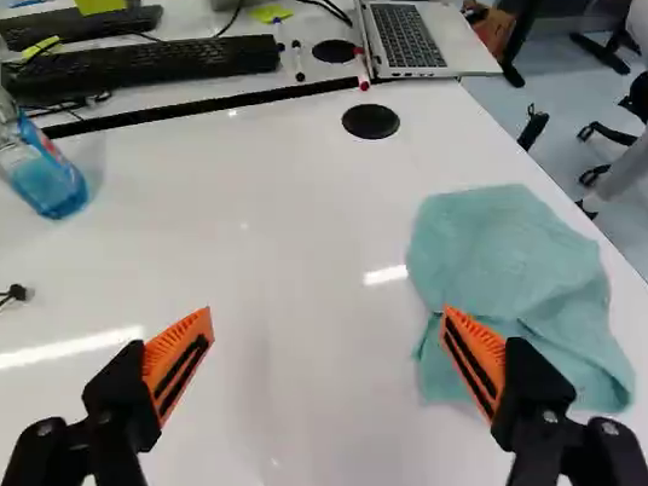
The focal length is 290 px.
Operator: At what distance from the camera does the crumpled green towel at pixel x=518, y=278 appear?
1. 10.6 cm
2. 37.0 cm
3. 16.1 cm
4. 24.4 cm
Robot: 4
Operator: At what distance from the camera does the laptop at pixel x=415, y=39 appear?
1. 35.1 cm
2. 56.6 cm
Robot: 2
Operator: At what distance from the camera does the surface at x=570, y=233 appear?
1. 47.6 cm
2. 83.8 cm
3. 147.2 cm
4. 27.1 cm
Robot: 4
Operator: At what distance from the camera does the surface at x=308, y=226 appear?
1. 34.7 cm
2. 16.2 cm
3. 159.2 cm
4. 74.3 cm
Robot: 1
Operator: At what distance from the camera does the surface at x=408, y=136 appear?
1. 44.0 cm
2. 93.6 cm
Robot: 1
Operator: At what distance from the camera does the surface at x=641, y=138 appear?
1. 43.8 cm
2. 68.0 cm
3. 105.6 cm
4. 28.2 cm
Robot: 3
